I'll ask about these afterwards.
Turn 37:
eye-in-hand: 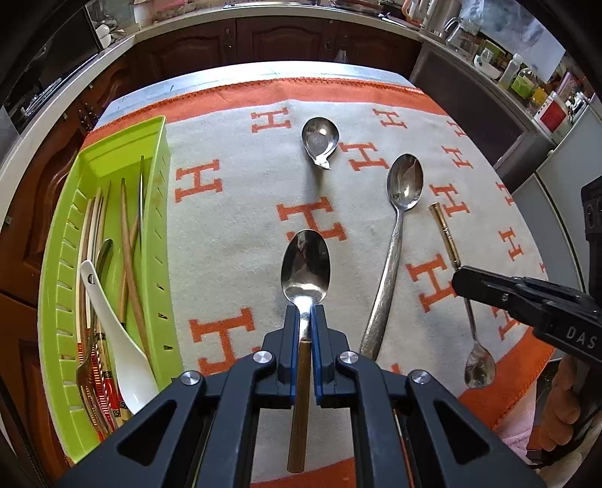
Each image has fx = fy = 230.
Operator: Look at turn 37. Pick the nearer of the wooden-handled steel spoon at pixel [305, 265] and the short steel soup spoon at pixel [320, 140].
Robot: the wooden-handled steel spoon
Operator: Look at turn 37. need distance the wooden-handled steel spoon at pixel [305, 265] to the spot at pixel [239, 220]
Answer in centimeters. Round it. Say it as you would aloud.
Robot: eight centimetres
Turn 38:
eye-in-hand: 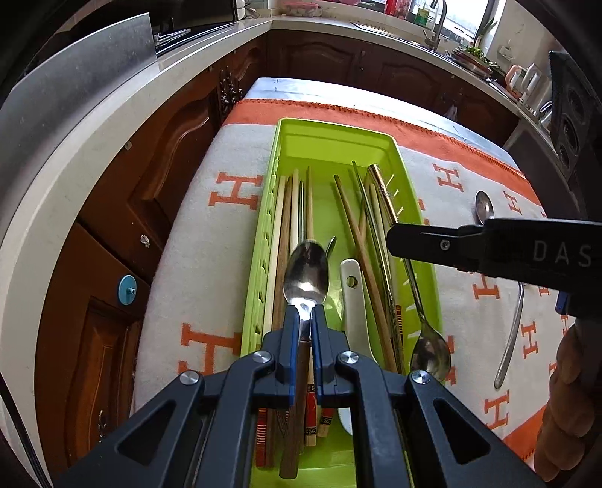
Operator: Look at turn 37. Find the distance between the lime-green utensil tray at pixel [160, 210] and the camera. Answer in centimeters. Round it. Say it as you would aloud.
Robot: sixteen centimetres
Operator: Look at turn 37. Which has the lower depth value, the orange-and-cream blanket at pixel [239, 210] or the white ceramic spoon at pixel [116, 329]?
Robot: the white ceramic spoon
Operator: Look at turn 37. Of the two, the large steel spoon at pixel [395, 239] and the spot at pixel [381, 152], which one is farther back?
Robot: the spot at pixel [381, 152]
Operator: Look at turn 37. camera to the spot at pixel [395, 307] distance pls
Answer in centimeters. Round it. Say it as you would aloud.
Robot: seventeen centimetres
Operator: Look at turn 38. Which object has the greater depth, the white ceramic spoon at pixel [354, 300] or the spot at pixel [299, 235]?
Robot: the spot at pixel [299, 235]
